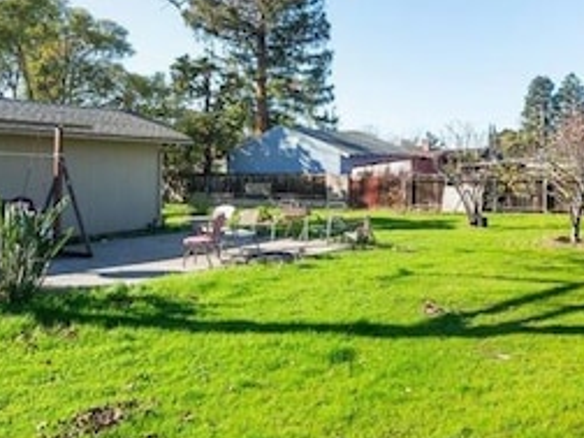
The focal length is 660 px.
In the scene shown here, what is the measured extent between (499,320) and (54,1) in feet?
90.0

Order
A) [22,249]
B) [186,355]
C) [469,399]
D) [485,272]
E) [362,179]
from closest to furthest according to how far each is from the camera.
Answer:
[469,399] < [186,355] < [22,249] < [485,272] < [362,179]

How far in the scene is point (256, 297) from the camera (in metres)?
8.03

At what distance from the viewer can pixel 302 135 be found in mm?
33630

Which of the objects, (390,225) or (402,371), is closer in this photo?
(402,371)

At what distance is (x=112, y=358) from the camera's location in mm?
6054

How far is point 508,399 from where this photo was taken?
469 centimetres

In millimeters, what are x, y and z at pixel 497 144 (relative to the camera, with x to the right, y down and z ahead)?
(8862, -3176, 26987)

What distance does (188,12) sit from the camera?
34.3ft

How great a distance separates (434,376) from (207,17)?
23.6 ft

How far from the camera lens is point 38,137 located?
622 inches

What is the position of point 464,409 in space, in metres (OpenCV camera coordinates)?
(1.24, 1.33, 4.60)

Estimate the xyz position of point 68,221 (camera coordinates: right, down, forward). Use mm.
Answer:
(-4667, -33, 15783)

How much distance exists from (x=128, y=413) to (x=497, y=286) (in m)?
5.19

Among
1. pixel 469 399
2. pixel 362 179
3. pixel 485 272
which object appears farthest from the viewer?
pixel 362 179

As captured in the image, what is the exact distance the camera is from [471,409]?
459 cm

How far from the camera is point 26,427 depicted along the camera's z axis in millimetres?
4909

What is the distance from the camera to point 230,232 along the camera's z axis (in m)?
17.3

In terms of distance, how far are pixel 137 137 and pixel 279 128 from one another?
59.2ft

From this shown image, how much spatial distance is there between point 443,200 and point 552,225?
7875 mm

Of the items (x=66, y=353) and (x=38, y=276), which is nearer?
(x=66, y=353)

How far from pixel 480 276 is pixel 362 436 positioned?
5365 millimetres
